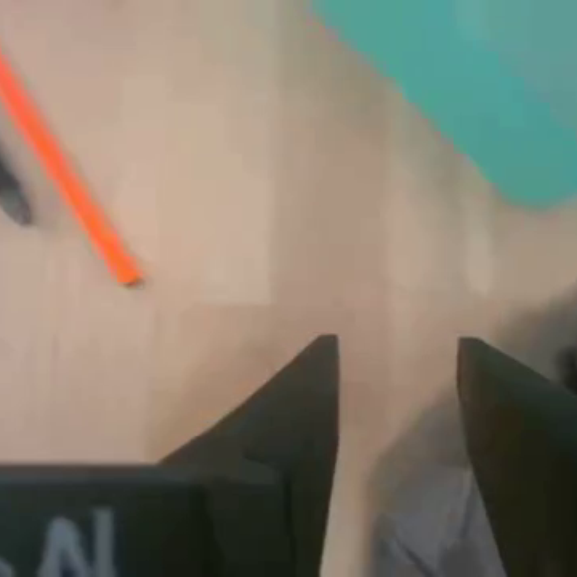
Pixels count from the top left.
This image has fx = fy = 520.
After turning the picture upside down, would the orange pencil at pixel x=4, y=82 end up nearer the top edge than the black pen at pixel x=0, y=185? no
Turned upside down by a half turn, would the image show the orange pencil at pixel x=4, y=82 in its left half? no
